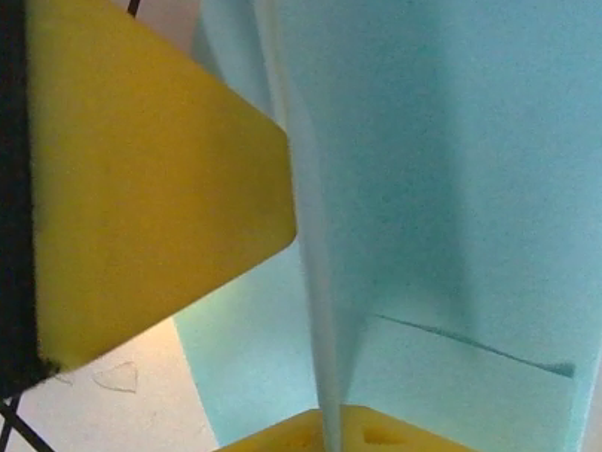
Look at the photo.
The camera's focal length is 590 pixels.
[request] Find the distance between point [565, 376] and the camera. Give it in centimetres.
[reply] 8.6 cm
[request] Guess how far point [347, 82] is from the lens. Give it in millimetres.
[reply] 109 mm
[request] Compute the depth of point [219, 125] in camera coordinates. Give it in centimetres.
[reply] 6.6 cm
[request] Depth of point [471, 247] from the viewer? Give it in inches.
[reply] 3.7 in
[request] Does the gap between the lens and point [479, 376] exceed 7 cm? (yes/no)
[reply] yes
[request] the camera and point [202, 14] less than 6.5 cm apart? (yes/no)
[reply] no
